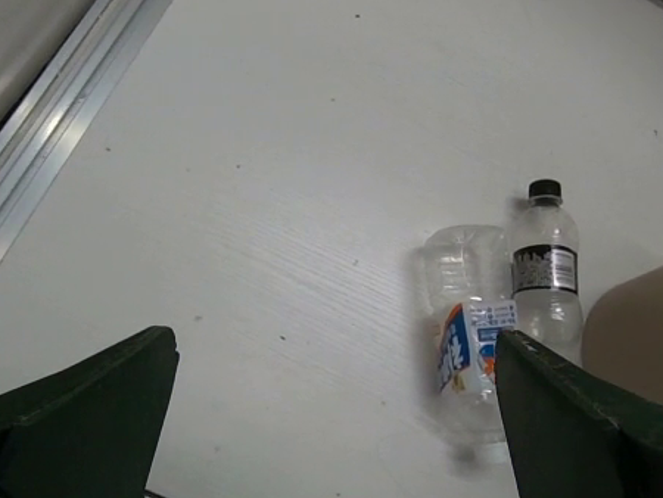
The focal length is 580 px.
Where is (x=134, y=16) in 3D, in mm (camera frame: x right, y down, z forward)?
(-180, -213, 545)

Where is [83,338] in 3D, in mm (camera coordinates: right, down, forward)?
(-194, 70, 456)

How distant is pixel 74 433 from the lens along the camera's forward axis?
0.322 ft

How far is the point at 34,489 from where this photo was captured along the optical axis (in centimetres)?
8.6

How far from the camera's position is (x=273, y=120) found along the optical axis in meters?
0.539

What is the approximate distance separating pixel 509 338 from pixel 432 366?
379mm

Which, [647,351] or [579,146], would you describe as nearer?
[647,351]

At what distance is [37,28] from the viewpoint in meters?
0.510

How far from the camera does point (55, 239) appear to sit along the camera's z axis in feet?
1.549

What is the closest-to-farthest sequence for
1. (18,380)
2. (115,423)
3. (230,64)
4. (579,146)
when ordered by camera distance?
(115,423), (18,380), (230,64), (579,146)

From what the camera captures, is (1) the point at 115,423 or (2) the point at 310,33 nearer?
(1) the point at 115,423

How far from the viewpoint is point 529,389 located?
0.118 meters

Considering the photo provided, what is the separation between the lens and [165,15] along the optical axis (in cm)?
54.8

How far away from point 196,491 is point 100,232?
22.1 centimetres

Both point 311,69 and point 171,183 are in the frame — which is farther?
point 311,69

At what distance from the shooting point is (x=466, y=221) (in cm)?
54.8

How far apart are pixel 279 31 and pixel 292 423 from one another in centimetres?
36.5

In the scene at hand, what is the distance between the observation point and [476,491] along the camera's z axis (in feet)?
1.581

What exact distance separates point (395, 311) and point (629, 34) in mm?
444

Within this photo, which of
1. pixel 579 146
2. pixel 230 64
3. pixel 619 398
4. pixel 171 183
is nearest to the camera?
pixel 619 398

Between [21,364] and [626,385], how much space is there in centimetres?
48.5

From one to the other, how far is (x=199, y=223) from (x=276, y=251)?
69mm

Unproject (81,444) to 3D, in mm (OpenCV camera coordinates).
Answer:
(-44, 34, 101)
